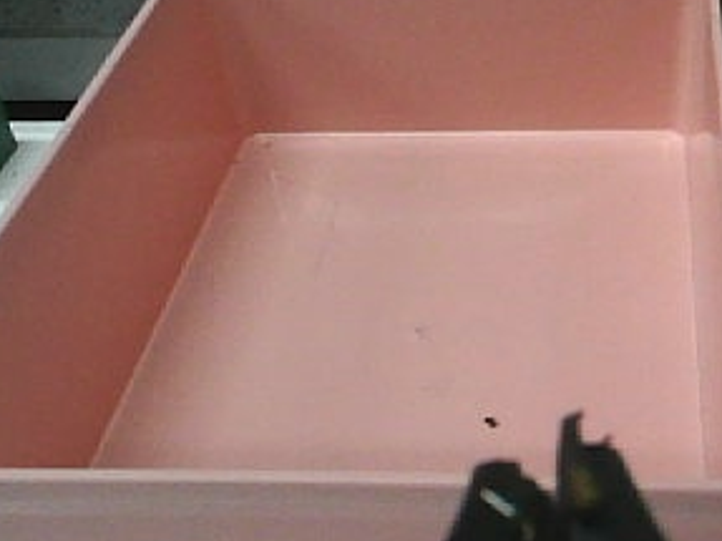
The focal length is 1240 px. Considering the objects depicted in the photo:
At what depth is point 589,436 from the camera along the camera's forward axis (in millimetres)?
440

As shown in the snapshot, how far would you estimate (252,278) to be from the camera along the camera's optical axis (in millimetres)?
535

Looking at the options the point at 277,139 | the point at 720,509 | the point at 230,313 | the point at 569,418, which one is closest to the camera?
the point at 720,509

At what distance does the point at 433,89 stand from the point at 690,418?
0.724 ft

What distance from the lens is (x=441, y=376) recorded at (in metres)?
0.47

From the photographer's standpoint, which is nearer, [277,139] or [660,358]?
[660,358]

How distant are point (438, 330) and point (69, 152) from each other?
0.15 m

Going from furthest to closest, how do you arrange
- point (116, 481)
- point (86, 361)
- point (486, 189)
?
point (486, 189), point (86, 361), point (116, 481)

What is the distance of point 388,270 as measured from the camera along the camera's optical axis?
526mm

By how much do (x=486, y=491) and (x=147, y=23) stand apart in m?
0.44

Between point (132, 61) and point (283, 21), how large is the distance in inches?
3.90

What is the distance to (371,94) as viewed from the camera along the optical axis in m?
0.60

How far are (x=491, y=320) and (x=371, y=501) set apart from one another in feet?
0.62

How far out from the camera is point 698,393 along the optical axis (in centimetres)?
44.9

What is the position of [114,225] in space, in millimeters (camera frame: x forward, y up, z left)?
(484, 17, 92)

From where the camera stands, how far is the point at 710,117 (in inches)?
17.60

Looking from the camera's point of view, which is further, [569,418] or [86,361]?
[86,361]

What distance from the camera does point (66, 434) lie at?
1.470 ft

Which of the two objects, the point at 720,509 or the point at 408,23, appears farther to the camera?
the point at 408,23

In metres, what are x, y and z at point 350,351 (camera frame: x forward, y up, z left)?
(0.491, -0.031, 0.004)

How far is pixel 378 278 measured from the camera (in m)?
0.52

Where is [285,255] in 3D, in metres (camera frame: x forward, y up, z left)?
(0.544, 0.007, 0.032)

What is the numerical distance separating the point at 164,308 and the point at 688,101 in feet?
0.82
